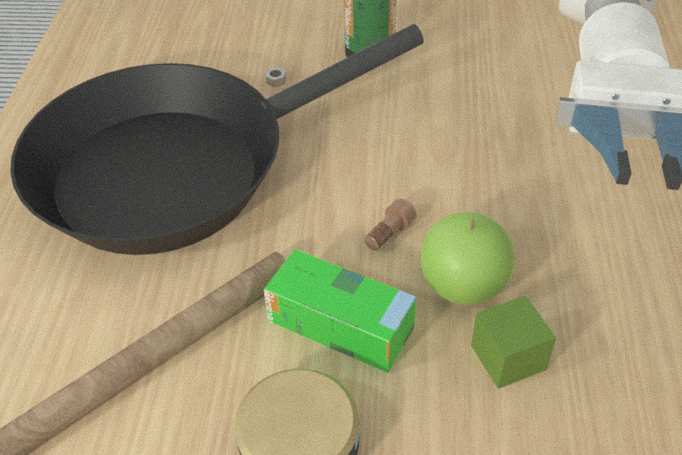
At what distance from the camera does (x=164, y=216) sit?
0.72 m

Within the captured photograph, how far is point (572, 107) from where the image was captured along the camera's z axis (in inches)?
21.99

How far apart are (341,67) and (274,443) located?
0.39 m

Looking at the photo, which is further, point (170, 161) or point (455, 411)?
point (170, 161)

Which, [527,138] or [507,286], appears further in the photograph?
[527,138]

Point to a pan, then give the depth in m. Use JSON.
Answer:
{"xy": [163, 149], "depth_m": 0.785}

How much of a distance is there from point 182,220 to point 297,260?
140mm

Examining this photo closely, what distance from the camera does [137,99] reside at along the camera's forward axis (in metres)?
0.82

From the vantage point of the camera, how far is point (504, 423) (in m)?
0.58

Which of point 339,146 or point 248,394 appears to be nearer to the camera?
point 248,394

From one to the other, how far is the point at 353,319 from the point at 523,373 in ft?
0.43

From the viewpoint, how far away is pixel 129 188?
0.75m

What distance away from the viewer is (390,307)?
0.60 metres

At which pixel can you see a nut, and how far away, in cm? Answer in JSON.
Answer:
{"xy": [275, 77], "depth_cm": 86.5}

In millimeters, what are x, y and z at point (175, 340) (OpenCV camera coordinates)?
(-125, 86, 611)

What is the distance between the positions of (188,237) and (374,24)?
31.5cm

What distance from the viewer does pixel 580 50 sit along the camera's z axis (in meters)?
0.64

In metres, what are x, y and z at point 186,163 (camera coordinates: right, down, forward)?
(-0.147, -0.061, 0.770)

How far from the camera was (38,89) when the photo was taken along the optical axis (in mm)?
861
